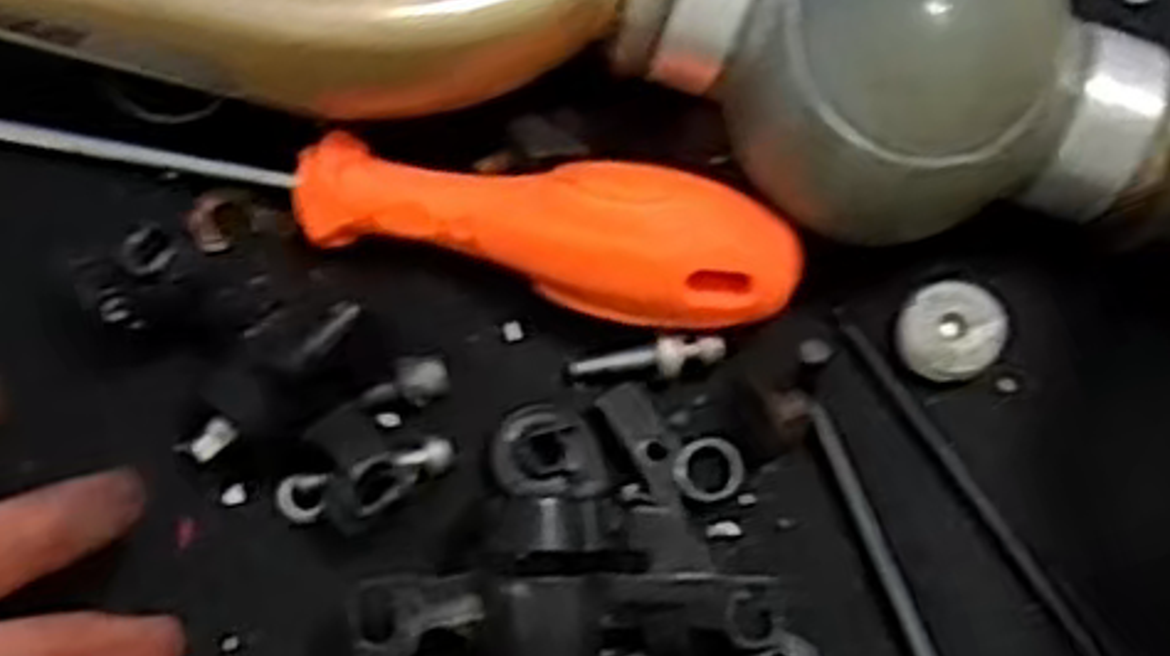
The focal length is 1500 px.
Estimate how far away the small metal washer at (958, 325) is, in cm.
32.3
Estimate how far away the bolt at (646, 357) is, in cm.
32.5
